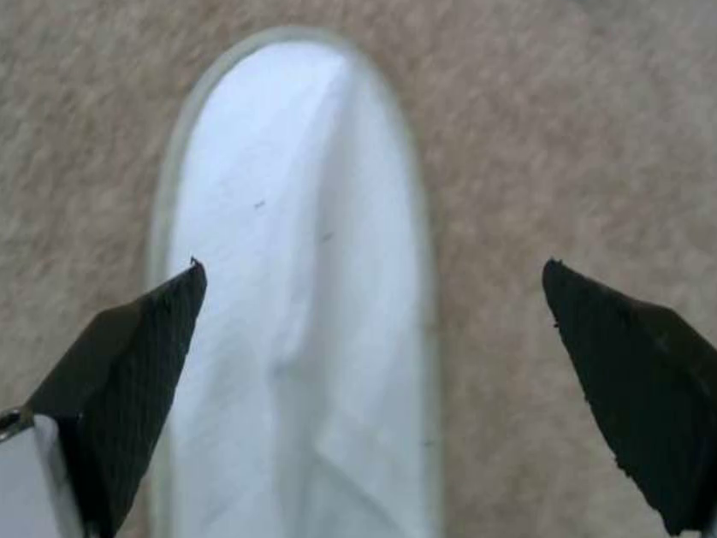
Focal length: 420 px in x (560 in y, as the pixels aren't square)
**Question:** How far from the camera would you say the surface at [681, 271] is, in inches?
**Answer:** 7.8

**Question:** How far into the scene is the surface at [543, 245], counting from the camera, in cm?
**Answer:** 18.3

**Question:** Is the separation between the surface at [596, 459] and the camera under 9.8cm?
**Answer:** No.

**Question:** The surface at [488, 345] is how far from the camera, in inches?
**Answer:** 6.4

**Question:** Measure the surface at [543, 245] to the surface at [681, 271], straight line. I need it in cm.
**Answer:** 7.3

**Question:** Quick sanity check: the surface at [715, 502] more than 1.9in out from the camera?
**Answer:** Yes.

